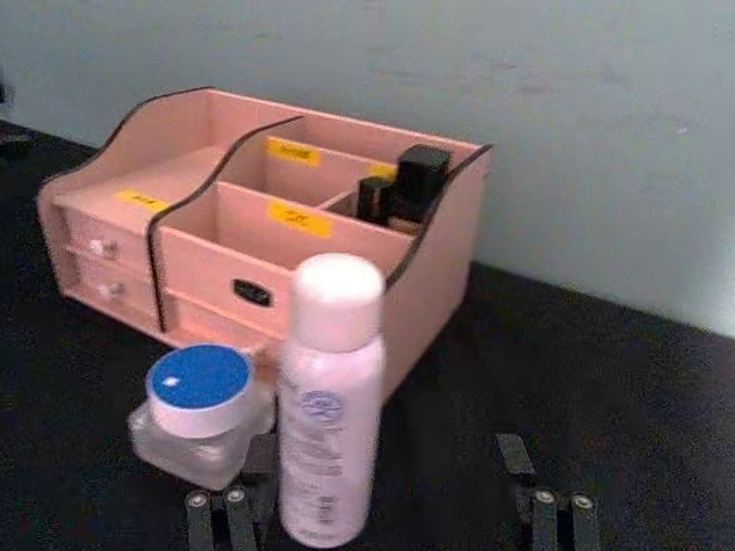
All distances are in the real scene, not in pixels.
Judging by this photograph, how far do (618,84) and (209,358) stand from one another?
0.371m

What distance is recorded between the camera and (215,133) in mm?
515

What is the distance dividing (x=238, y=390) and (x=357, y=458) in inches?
3.06

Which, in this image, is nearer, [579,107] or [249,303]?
[249,303]

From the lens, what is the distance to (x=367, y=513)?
27.8 centimetres

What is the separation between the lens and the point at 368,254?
34.5cm

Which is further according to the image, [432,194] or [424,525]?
[432,194]

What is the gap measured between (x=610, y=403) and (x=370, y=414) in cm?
22.1

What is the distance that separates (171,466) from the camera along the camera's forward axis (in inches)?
11.04

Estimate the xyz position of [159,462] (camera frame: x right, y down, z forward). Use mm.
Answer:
(-111, 100, 283)

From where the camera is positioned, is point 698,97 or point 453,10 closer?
point 698,97

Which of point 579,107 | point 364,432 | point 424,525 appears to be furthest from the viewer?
point 579,107

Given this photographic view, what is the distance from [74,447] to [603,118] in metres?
0.449

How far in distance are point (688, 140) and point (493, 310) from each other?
0.658 feet

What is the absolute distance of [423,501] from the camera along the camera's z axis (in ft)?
0.943

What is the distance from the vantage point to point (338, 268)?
0.667 feet

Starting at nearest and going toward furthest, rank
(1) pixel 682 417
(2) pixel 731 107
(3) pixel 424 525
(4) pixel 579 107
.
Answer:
1. (3) pixel 424 525
2. (1) pixel 682 417
3. (2) pixel 731 107
4. (4) pixel 579 107

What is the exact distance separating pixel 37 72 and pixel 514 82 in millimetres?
662

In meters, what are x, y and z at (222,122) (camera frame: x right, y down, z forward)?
(-0.138, -0.145, 0.506)

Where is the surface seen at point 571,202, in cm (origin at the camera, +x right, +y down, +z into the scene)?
(18.2, -6.5, 48.1)

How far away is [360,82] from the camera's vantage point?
525mm

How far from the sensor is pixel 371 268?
20.9 cm

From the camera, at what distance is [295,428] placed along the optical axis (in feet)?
0.729
